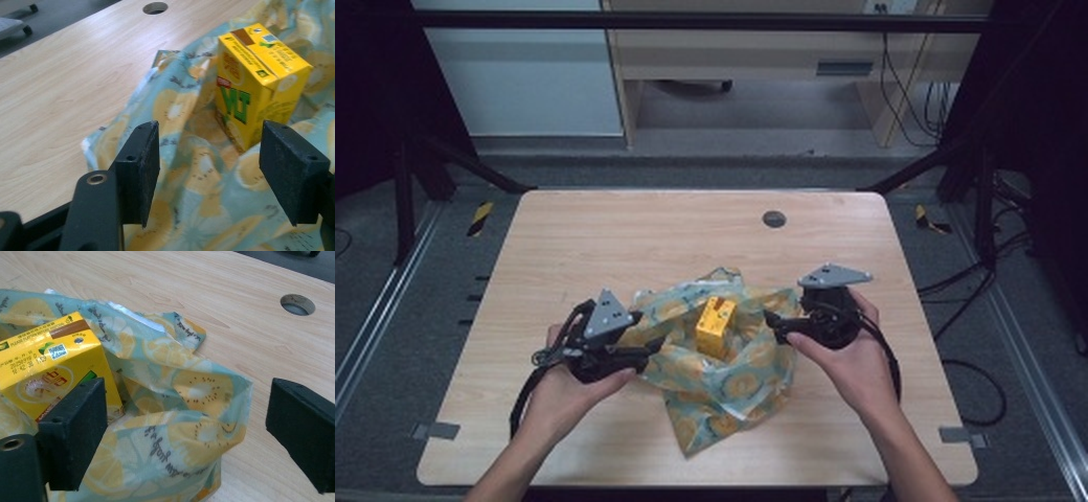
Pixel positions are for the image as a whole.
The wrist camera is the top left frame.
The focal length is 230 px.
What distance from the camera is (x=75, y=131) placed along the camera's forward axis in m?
0.285

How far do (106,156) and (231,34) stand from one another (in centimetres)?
14.0

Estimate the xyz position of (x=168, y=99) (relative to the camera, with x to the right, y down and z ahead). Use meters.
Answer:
(0.001, -0.020, 0.177)

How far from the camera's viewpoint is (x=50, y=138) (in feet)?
0.929

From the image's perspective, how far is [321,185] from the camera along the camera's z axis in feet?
0.215

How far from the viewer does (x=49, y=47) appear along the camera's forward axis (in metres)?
0.404

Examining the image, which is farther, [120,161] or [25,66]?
[25,66]

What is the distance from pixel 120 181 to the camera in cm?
7.4

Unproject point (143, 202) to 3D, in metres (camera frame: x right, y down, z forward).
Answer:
(-0.008, 0.026, 0.077)

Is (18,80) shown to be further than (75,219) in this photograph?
Yes

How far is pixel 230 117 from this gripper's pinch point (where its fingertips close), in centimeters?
11.0

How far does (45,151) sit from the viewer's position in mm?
273

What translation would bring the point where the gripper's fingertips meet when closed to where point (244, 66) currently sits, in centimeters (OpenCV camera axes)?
(3.5, -4.9, 4.4)

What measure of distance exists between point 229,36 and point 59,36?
0.355 meters

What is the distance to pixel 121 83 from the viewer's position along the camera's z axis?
32.5cm

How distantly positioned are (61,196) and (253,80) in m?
0.211

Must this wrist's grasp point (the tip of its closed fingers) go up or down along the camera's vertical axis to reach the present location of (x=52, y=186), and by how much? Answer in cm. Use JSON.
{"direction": "down", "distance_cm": 5.6}

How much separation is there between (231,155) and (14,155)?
24.7 centimetres

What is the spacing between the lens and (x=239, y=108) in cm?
18.9

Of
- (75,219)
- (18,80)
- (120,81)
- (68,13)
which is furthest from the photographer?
(68,13)

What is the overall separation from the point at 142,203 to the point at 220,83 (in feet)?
0.499

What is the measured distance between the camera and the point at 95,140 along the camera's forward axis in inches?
8.09

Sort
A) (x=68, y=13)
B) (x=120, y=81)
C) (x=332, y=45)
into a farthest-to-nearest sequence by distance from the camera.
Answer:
(x=68, y=13) > (x=120, y=81) > (x=332, y=45)

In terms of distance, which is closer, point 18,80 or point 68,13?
point 18,80

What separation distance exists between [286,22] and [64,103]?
0.283 m

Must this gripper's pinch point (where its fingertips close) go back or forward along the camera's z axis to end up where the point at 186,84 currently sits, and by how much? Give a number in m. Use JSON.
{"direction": "forward", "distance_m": 0.076}

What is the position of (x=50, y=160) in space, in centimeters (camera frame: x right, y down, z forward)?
(-12.9, 3.9, 26.4)
